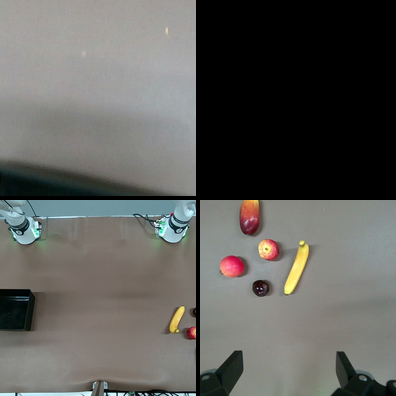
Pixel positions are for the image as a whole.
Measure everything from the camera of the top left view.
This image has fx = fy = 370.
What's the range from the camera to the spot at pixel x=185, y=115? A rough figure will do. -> 19 inches, roughly.
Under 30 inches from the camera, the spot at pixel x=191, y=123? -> yes
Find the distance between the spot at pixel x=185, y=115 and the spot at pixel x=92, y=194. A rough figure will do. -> My estimate is 6 inches.
